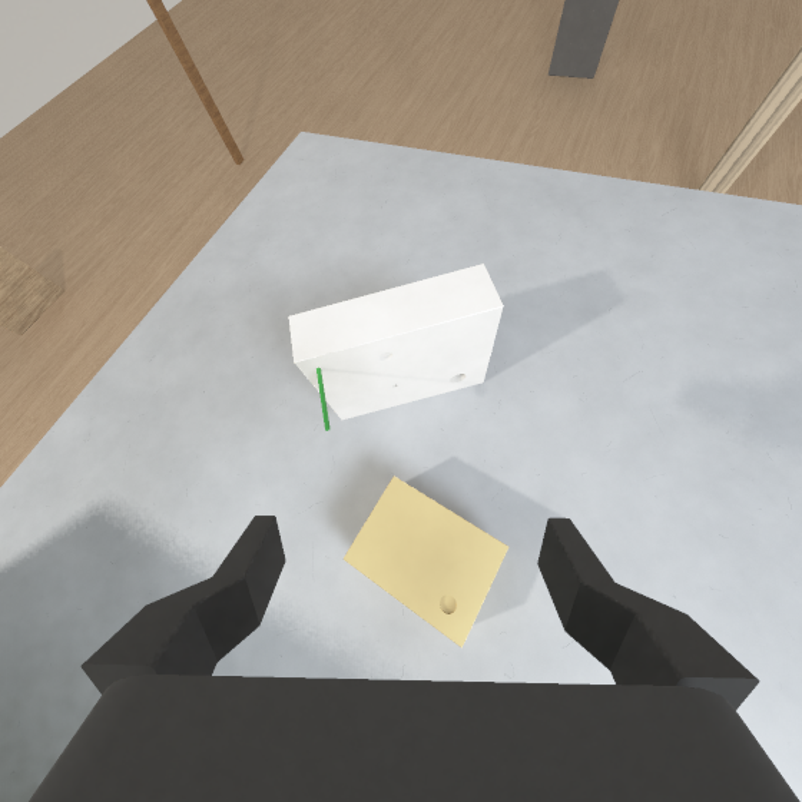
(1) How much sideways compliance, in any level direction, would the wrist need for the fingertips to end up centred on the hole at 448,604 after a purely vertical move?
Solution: roughly 5 cm
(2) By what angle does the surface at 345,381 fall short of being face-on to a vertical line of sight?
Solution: roughly 90°
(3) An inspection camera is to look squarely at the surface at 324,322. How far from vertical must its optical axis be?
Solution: roughly 0°
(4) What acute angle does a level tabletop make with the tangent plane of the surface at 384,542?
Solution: roughly 0°
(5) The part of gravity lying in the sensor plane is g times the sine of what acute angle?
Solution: roughly 24°
